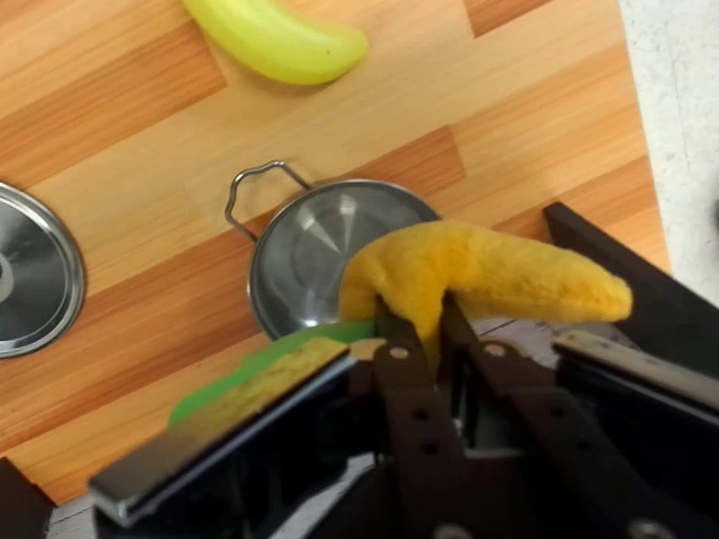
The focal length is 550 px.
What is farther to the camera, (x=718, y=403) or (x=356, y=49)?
(x=356, y=49)

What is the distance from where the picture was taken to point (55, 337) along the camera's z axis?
28.1 cm

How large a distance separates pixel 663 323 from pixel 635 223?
0.105 meters

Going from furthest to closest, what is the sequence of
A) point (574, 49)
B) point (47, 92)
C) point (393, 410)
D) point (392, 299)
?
point (574, 49) > point (47, 92) > point (392, 299) > point (393, 410)

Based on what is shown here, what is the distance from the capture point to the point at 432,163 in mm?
275

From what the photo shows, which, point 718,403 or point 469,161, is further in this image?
point 469,161

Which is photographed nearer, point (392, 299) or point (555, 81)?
point (392, 299)

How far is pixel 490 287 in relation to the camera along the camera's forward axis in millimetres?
159

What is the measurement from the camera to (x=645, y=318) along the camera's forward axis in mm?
229

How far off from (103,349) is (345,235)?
0.145m

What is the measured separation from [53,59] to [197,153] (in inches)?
2.75

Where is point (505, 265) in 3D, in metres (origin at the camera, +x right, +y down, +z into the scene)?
(0.041, -0.001, 0.159)

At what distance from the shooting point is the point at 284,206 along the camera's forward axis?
248 mm

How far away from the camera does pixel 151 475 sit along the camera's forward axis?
8.1 cm

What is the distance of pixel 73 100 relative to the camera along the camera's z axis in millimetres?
236

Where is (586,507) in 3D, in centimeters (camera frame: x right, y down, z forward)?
(3.0, 3.1, 7.4)

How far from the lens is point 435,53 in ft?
0.831

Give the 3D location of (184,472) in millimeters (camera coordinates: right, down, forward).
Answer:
(-27, 31, 83)

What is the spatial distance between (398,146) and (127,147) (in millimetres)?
127

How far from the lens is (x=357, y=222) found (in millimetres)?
277

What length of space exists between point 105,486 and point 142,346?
0.751 feet

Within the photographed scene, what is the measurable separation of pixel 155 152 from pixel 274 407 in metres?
0.188

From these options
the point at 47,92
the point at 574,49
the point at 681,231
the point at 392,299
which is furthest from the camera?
the point at 681,231
